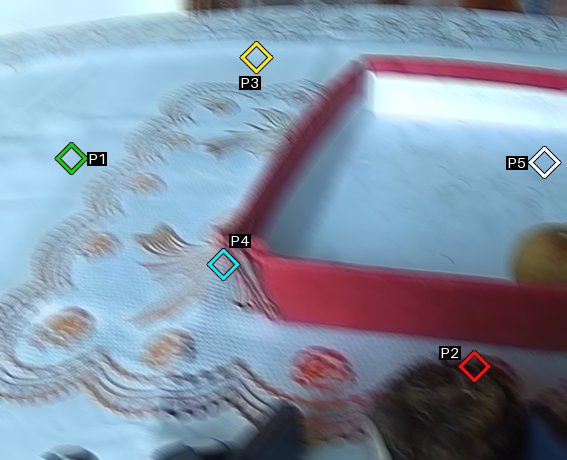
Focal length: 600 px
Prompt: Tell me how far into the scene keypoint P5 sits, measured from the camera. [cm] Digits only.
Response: 28.9

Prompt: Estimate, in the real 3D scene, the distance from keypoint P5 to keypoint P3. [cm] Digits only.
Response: 25.4

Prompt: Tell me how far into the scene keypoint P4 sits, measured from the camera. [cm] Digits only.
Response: 23.5

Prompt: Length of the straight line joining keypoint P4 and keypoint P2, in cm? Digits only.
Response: 11.3

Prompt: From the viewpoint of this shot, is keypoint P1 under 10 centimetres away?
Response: no

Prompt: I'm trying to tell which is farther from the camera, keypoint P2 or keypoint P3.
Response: keypoint P3

